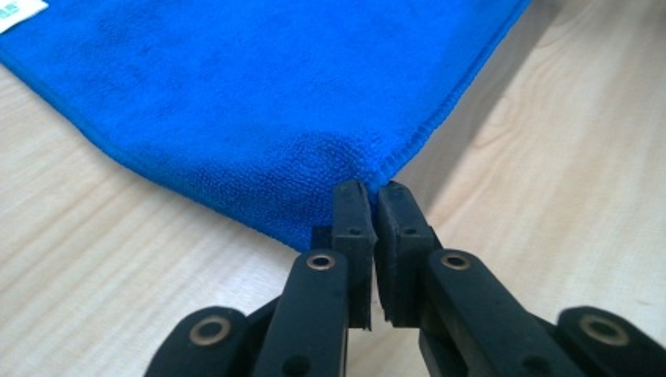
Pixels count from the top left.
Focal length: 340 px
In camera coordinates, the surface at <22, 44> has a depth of 0.187 meters.
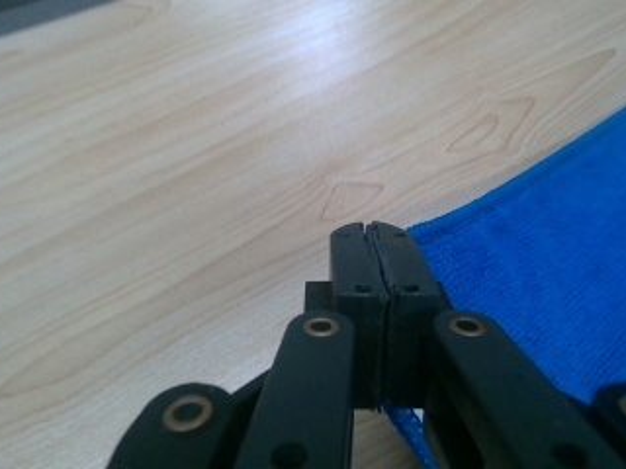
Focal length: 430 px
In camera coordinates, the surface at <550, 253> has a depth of 0.165 meters.
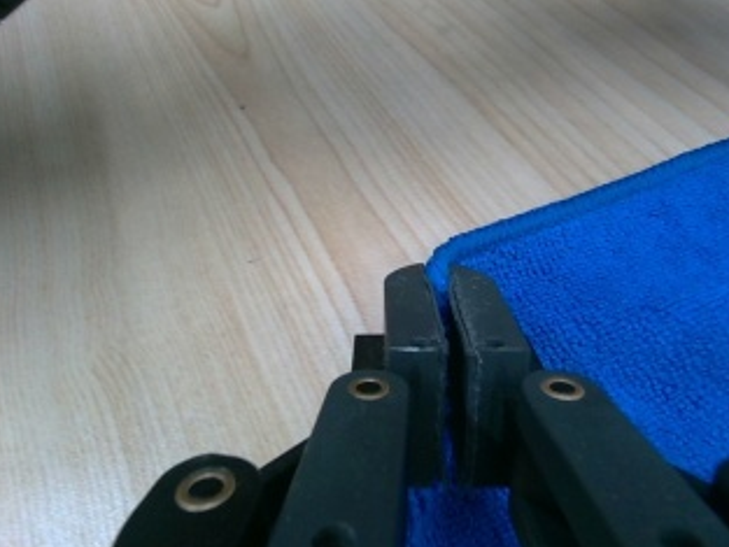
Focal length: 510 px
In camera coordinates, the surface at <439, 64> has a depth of 0.181 meters.
